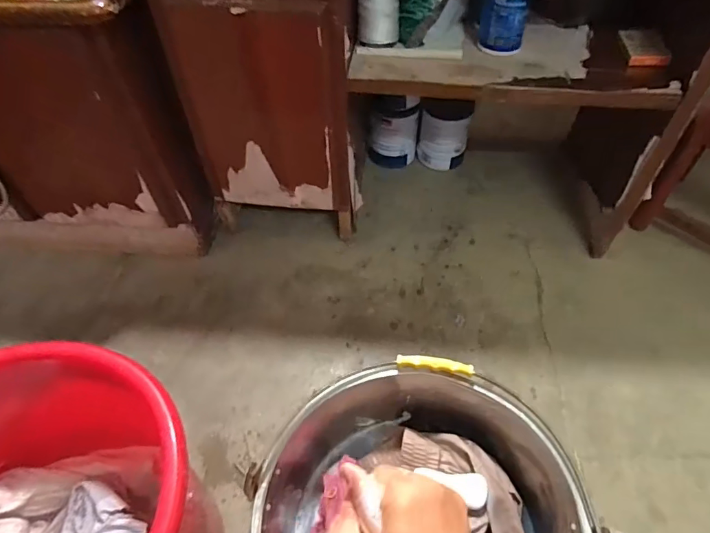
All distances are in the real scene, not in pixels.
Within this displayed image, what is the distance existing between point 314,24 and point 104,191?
0.523 metres

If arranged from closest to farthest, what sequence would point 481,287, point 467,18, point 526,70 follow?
point 526,70
point 467,18
point 481,287

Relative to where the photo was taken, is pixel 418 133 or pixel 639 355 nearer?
pixel 639 355

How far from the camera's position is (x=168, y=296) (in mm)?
981

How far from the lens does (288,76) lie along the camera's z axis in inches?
29.30

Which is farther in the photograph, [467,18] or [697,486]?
[467,18]

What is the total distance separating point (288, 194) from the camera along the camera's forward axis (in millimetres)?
938

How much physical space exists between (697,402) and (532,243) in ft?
1.418

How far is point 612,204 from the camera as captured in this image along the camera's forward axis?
0.913m

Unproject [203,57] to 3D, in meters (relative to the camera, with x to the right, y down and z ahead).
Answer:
(-0.234, -0.325, 0.744)

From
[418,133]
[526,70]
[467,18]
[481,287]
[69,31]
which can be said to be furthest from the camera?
[418,133]

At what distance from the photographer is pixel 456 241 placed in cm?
105.6

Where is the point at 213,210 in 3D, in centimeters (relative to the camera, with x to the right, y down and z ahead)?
(-31.2, -12.6, 106.1)

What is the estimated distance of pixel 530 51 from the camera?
2.595 ft

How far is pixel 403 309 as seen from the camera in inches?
37.54

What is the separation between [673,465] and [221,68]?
0.975 meters

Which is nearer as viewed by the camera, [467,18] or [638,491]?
[638,491]

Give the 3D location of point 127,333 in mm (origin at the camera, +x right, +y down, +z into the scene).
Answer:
(-437, 130, 930)

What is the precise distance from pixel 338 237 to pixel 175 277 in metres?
0.355

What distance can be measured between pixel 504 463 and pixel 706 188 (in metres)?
0.954

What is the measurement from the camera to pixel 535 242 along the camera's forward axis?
1.027 m

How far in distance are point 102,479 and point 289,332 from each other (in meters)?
0.398

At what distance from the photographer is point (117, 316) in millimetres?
945
